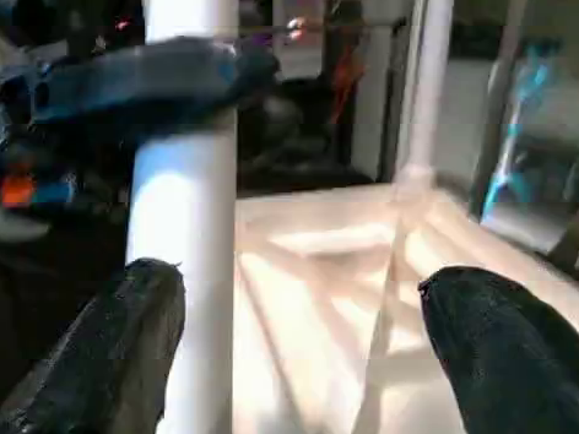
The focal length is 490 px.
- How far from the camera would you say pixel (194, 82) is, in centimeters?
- 13.9 cm
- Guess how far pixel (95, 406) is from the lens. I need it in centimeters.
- 5.8 cm
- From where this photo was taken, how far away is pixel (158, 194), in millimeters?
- 150 mm
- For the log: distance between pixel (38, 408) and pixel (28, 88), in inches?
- 4.9 in
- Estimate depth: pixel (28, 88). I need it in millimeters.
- 150 mm
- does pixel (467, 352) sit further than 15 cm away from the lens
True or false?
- false
